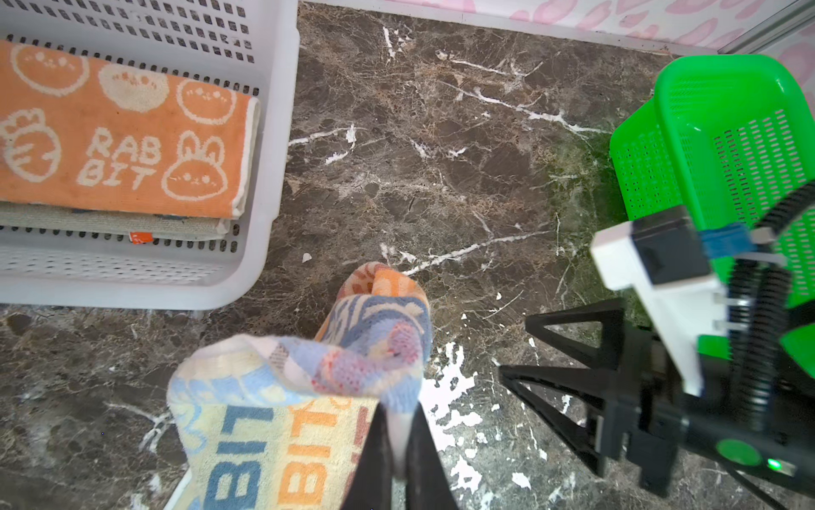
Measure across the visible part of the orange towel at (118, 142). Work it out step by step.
Actual size ≈ 12.0 cm
Opposite edges: (108, 210), (131, 67)
Size in the image = √((131 - 108)² + (210 - 67)²) = 145 px
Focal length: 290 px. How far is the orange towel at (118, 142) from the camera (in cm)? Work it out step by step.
Depth = focal length · actual size / size in the image = 290 · 12.0 / 145 = 24.0 cm
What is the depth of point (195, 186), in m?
0.252
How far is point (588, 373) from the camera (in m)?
0.180
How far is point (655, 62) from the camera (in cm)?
46.9
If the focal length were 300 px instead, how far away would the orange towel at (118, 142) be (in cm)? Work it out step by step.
Depth = focal length · actual size / size in the image = 300 · 12.0 / 145 = 24.8 cm
